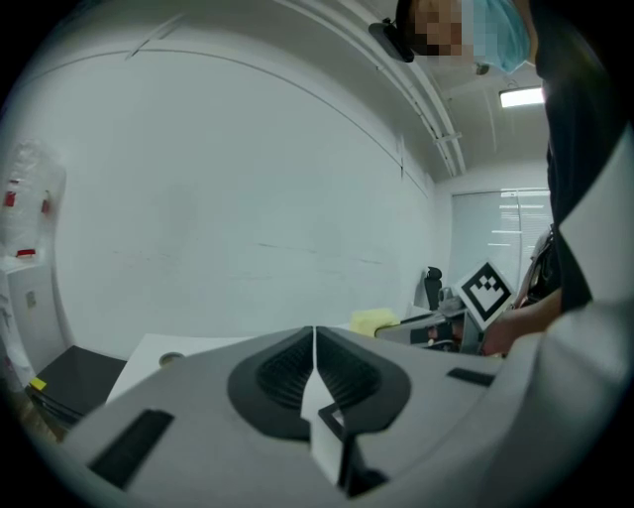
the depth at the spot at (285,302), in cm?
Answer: The z-distance from the camera to the spot at (285,302) is 75.0 cm.
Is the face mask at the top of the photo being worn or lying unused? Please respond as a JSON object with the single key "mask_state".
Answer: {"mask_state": "worn"}
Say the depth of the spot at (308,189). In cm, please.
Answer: Relative to the camera, the spot at (308,189) sits at a depth of 78.8 cm.
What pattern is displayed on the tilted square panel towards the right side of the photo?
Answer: It displays a black and white, blocky pattern resembling a fiducial marker.
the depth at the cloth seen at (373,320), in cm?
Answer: The camera is separated from the cloth seen at (373,320) by 20.7 cm.
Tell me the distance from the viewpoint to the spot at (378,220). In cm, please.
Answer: Relative to the camera, the spot at (378,220) sits at a depth of 115.5 cm.
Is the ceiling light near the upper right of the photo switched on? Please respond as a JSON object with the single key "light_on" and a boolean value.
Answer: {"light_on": true}
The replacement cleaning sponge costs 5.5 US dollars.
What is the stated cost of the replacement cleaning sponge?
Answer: The replacement cleaning sponge costs 5.5 US dollars.
